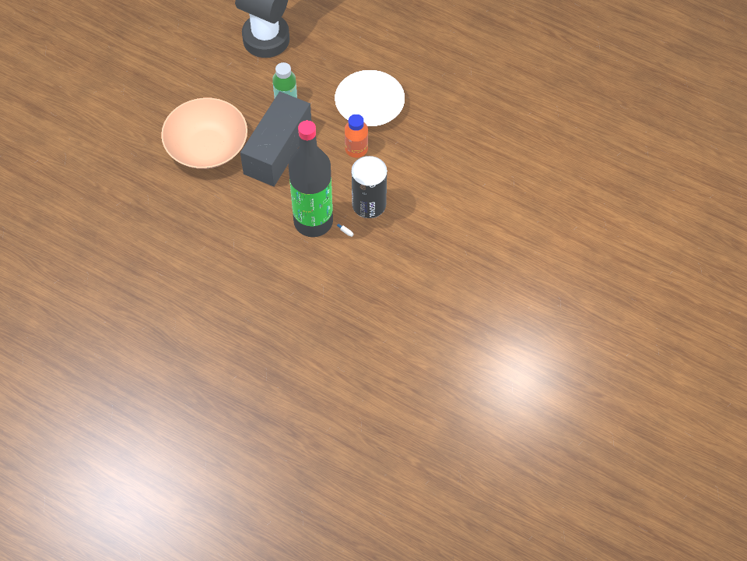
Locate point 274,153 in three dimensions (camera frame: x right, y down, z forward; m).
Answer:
(-0.190, -0.243, 2.448)

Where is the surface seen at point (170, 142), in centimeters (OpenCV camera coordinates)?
(-39.9, -27.2, 252.2)

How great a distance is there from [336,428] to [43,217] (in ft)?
2.35

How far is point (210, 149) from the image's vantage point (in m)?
2.54

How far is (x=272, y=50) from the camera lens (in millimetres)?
2635

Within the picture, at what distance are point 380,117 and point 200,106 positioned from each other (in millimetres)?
361

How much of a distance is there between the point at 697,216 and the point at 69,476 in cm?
126.7

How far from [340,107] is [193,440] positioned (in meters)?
0.75

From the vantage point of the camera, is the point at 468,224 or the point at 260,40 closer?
the point at 468,224

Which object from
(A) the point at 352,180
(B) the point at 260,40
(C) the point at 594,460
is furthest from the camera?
(B) the point at 260,40

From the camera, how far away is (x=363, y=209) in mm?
2439

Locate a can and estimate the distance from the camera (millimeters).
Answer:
(369, 187), 2368 millimeters

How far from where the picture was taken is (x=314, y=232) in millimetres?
2431

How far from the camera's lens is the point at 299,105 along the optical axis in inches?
98.56

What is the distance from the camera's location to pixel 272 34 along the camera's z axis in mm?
2628

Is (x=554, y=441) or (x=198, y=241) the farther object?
(x=198, y=241)

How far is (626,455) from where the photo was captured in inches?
87.89

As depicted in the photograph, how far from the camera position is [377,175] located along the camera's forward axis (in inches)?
93.25
